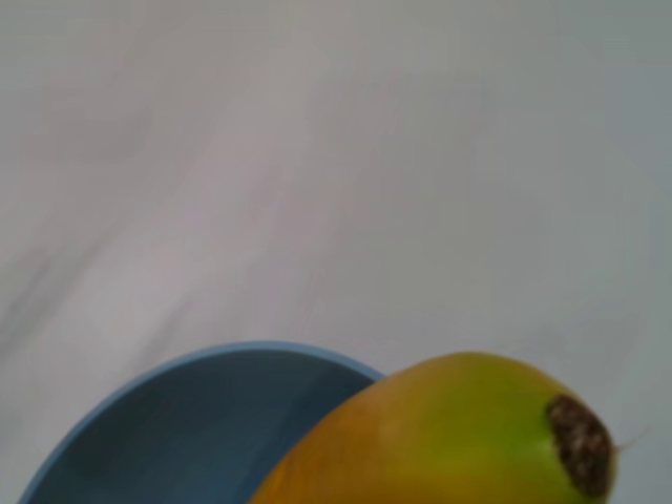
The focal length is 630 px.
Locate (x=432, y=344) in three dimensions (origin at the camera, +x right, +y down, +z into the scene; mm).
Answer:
(40, 41, 286)

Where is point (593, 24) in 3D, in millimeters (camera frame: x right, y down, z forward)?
(145, -132, 371)

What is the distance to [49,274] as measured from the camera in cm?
30.8

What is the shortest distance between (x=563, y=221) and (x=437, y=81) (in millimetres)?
109

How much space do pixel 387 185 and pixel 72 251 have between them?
0.160 m

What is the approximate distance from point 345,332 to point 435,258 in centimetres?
5.6

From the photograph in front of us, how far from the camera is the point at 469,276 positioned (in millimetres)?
300

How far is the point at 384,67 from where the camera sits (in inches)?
14.48

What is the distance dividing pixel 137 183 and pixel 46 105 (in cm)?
7.7

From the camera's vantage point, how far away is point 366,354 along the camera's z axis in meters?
0.286

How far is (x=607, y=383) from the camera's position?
27.1 cm

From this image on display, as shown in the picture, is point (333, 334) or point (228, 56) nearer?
point (333, 334)

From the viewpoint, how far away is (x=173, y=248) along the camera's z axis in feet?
1.040

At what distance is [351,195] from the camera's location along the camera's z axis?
1.073 ft

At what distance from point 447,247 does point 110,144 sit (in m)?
0.190

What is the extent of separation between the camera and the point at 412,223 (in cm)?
31.7

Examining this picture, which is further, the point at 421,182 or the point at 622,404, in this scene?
the point at 421,182

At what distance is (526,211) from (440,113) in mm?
75

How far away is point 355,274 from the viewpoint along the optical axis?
30.6 centimetres

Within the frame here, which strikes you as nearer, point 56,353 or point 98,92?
point 56,353

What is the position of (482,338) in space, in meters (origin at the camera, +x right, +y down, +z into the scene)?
(0.062, 0.038, 0.285)
